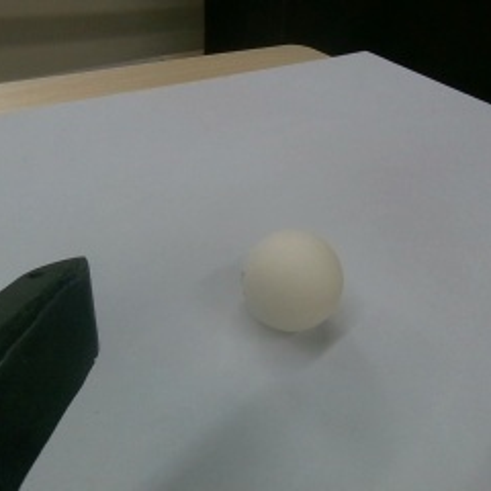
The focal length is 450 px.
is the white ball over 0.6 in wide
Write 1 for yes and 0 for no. 1
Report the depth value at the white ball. 6.3 in
